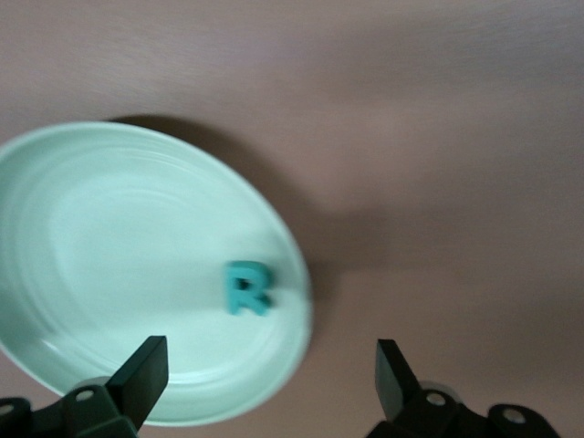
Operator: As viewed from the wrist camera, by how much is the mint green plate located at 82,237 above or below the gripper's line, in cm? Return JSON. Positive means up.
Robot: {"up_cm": 4.9}
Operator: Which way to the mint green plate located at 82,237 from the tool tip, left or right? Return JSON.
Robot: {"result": "left"}
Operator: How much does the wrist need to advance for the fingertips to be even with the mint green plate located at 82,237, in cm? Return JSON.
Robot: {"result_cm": 5.2}
